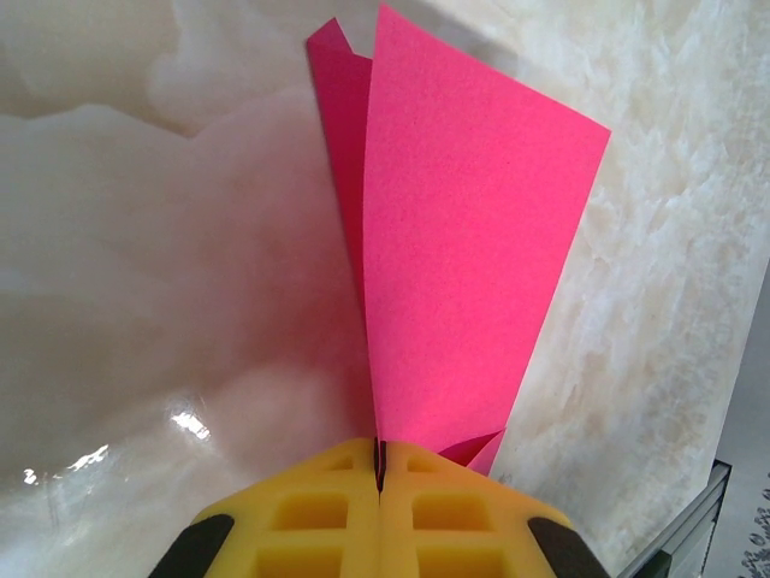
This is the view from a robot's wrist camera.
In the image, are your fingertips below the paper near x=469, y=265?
Yes.
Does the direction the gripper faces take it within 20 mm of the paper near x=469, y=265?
No.
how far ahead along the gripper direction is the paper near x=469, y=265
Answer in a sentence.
The fingertips would draw level with the paper near x=469, y=265 after a forward move of 67 mm.
